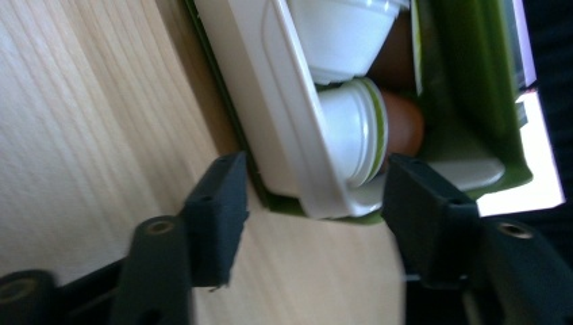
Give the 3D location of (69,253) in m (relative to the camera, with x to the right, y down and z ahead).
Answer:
(-0.062, 0.026, 0.083)

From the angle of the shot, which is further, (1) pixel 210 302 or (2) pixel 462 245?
(1) pixel 210 302

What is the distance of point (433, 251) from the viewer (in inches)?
2.86

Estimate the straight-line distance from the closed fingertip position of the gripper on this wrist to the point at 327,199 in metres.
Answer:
0.015

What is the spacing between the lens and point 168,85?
13.0cm

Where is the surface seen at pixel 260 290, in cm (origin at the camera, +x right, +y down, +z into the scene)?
(-1.4, 6.9, 15.8)

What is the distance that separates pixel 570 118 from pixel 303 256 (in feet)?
7.125

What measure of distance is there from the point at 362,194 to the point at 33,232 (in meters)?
0.109

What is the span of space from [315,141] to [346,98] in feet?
0.095

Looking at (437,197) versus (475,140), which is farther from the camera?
(475,140)

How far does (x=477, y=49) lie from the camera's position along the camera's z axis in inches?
4.78

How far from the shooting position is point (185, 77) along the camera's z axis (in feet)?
0.461

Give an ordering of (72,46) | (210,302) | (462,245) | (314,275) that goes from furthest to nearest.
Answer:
(314,275) > (210,302) > (72,46) > (462,245)

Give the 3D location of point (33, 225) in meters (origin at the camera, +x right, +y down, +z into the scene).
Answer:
(-0.067, 0.017, 0.078)

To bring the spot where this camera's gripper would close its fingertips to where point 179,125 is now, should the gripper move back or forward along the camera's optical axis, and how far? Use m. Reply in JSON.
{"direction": "forward", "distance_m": 0.018}

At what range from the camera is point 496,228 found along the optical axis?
0.219 ft

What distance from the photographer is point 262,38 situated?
0.357 feet

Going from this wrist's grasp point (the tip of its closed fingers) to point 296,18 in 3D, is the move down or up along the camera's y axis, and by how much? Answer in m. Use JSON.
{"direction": "up", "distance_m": 0.061}

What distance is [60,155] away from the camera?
0.086 m

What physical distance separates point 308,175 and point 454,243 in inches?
2.37

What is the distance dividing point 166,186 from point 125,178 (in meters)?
0.018

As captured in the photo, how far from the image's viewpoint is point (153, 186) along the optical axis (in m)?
0.113

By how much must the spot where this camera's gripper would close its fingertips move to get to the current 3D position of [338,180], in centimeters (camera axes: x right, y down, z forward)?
(1.2, 0.1, 0.4)

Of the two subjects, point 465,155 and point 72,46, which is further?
point 465,155

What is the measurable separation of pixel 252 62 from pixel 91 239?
0.268ft

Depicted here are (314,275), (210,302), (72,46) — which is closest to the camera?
(72,46)

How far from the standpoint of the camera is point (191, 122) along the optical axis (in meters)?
0.137
